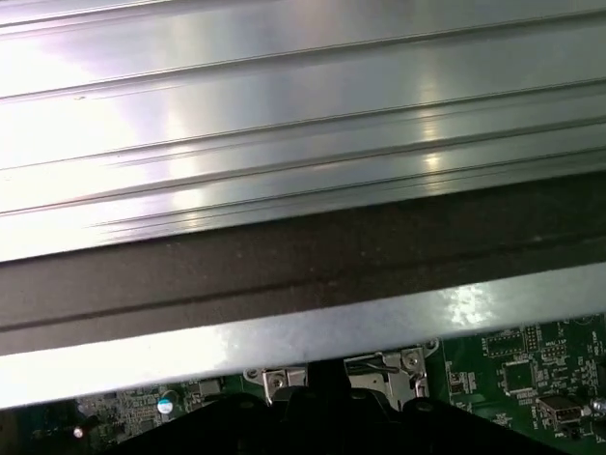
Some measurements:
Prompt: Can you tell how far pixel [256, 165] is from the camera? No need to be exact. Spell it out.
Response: Two hundred twenty-five millimetres

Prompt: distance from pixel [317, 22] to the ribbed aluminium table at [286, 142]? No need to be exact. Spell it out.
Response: Seventy millimetres

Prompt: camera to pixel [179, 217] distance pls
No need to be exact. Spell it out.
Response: Two hundred twenty-three millimetres

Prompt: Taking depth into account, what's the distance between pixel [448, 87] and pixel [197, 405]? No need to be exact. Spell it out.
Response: Two hundred twenty-five millimetres

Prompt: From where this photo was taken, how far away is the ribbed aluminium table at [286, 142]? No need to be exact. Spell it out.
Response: Two hundred twenty-four millimetres

